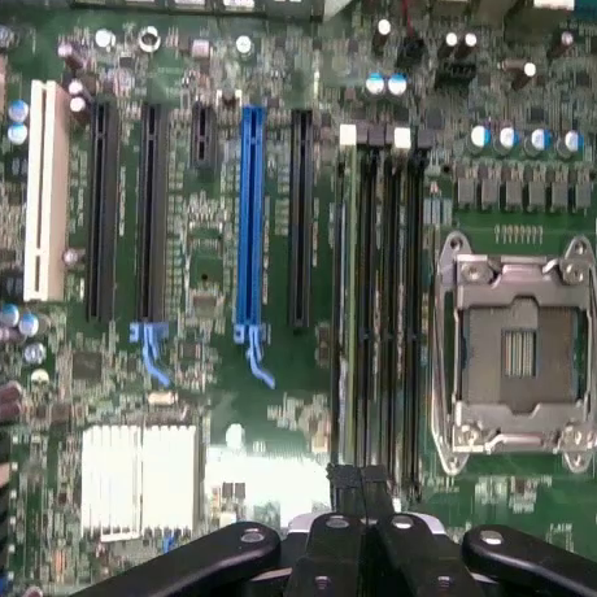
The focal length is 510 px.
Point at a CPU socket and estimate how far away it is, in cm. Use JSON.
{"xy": [519, 353], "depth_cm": 22.3}
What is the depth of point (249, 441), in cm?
21.7
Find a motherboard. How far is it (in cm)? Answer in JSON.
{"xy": [219, 300], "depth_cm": 21.8}
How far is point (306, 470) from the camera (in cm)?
21.8
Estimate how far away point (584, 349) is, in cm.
22.5
